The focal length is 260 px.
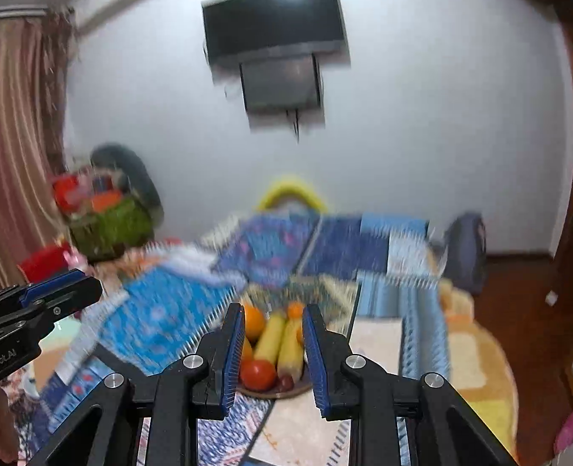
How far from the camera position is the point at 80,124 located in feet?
4.829

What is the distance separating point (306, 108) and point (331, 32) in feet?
1.472

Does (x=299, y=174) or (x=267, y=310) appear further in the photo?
(x=299, y=174)

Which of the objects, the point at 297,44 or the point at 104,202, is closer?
the point at 297,44

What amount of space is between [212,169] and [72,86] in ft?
4.940

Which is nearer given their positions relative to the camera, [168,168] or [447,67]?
[447,67]

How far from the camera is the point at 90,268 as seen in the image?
0.879 metres

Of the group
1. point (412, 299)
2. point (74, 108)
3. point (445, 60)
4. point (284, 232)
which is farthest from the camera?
point (74, 108)

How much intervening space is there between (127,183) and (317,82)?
50.70 inches

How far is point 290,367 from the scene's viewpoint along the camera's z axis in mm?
330

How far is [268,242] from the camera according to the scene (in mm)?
694

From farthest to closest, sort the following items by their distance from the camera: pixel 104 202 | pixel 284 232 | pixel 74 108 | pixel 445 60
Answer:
pixel 74 108 → pixel 104 202 → pixel 445 60 → pixel 284 232

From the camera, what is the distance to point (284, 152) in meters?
1.407

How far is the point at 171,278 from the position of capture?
1.877 ft

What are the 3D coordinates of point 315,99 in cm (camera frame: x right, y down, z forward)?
(15.0, -66.2, 118.5)

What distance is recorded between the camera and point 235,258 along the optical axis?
0.626 meters

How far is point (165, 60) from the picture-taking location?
1232mm

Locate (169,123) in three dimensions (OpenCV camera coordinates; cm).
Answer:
(-71.5, -69.3, 141.4)

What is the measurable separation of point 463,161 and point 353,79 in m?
0.770

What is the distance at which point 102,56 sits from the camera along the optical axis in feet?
4.006

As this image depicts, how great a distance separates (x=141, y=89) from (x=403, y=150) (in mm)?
1638

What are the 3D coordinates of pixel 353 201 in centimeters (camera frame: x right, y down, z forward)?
(38.5, -18.0, 146.2)

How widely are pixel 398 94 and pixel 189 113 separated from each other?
118.0 centimetres
